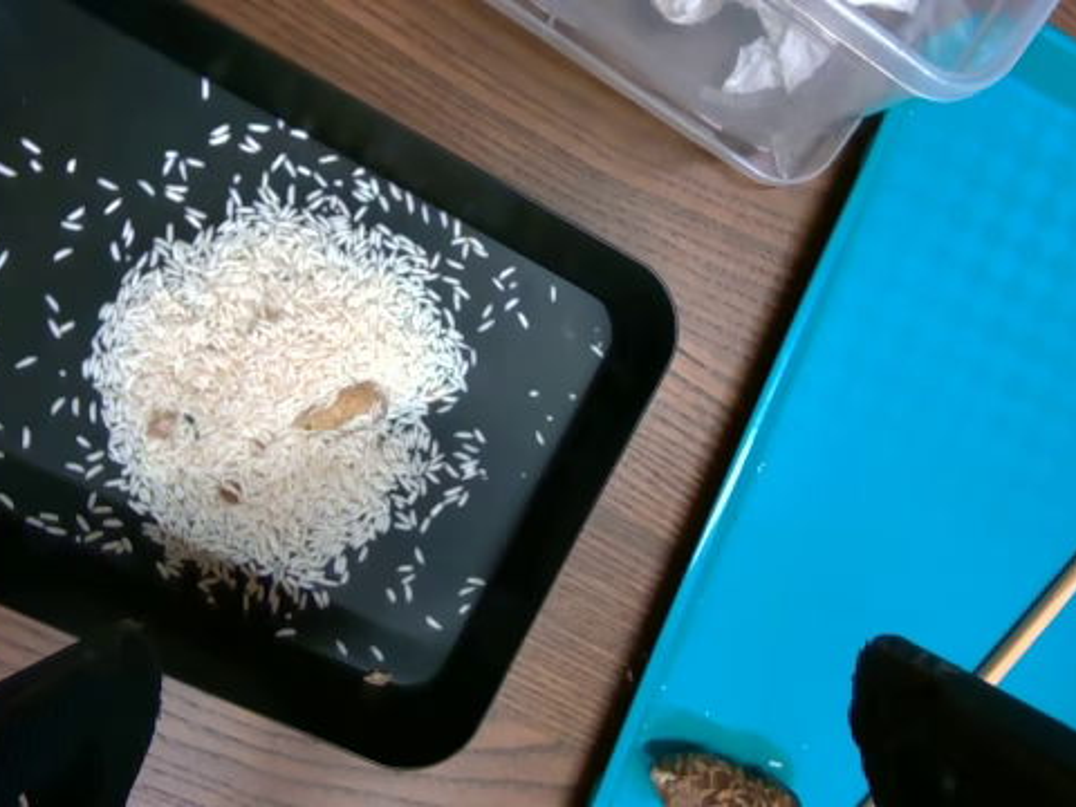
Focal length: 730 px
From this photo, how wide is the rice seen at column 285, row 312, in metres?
0.122 metres
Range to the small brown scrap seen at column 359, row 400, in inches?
10.0 inches
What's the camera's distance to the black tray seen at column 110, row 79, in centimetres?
24.3 centimetres
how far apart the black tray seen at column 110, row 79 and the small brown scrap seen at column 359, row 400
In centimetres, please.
13.6 centimetres
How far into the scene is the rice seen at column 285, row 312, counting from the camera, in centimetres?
25.0 centimetres
